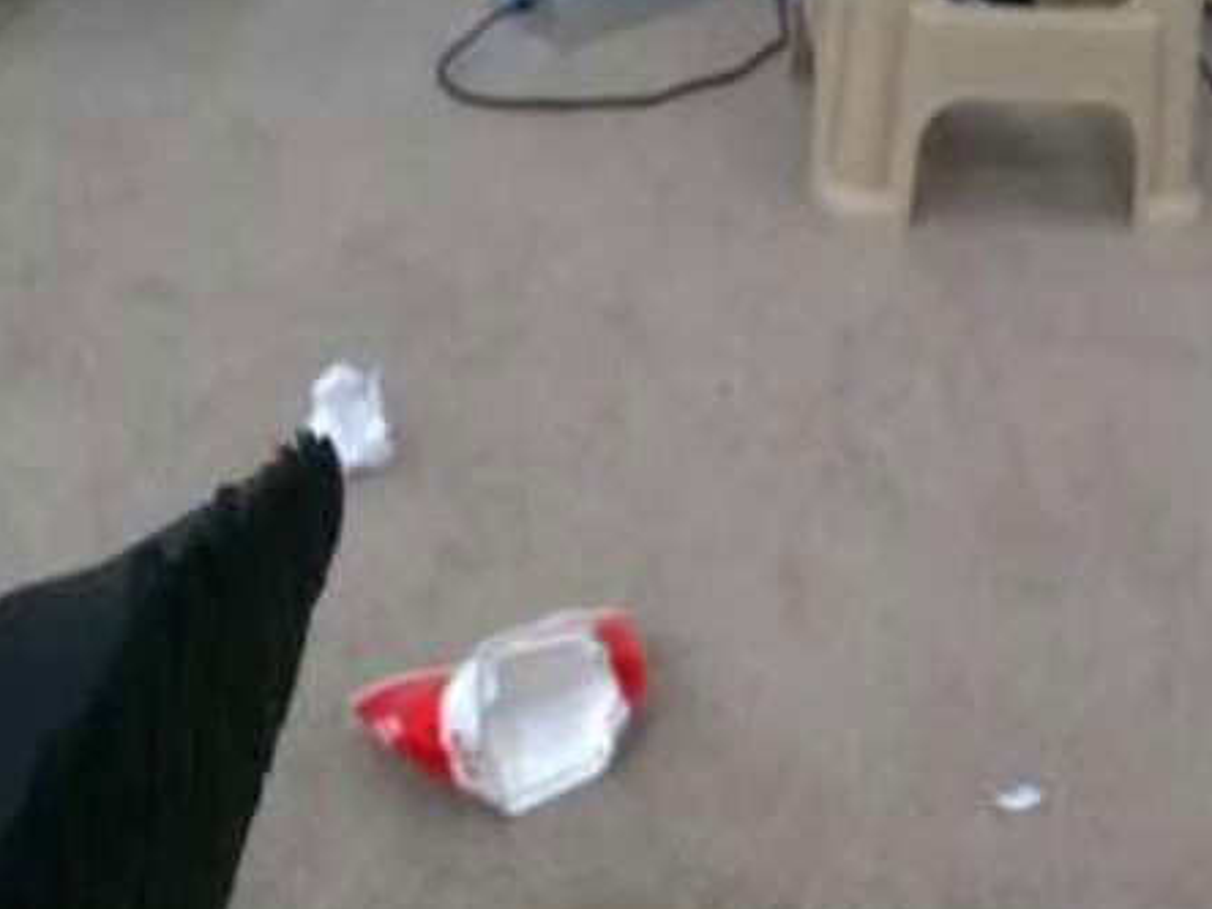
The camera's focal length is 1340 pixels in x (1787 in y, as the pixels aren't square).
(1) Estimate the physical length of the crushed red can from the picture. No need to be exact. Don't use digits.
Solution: One hundred thirty-two millimetres.
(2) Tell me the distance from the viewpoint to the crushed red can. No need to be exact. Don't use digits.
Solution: Seven hundred nineteen millimetres.
